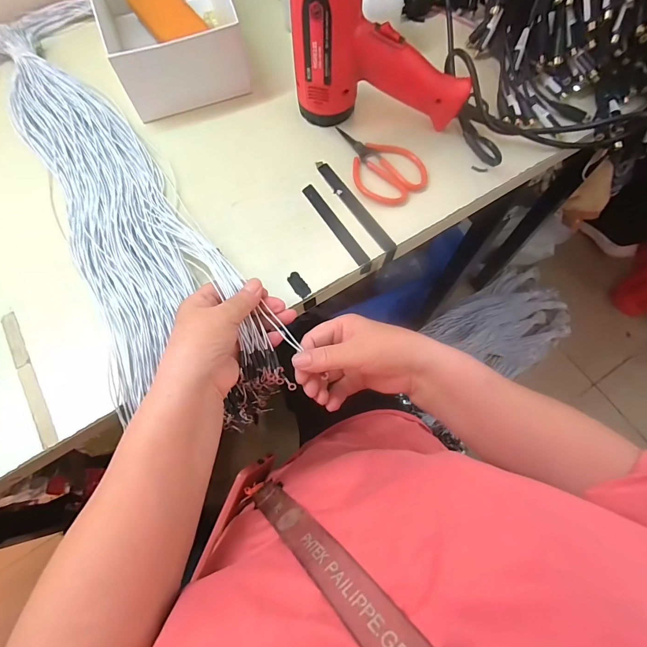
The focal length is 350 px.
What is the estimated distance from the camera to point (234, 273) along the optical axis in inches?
12.97

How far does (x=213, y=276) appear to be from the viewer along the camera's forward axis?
0.319 metres

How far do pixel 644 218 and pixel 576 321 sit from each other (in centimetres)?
36.3

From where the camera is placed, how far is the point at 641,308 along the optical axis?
1101mm

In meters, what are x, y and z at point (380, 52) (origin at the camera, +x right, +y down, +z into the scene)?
(0.058, -0.276, 0.368)

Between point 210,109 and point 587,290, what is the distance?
4.277 ft

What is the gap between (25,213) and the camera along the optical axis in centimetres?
42.6

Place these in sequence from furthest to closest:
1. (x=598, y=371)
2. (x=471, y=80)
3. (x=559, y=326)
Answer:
(x=598, y=371) → (x=559, y=326) → (x=471, y=80)

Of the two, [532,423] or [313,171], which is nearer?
[532,423]

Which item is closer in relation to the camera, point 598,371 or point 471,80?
point 471,80

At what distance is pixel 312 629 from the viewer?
165 millimetres

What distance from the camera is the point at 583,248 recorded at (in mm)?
1209

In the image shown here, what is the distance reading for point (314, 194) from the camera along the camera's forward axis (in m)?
0.405

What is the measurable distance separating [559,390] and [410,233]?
1.010m

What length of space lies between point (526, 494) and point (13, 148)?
2.147 feet

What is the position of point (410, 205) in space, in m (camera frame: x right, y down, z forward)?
(0.097, -0.131, 0.396)

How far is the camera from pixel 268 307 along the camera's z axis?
0.319 m

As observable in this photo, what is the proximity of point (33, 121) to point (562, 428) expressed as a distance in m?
0.639

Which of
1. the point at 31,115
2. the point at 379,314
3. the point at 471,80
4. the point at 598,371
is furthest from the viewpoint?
the point at 598,371

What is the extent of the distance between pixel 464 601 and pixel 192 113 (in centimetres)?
54.3

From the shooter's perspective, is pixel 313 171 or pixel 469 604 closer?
pixel 469 604

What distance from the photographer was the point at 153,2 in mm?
448

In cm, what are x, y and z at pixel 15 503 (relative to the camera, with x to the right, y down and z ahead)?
(-67.8, 39.7, 74.5)
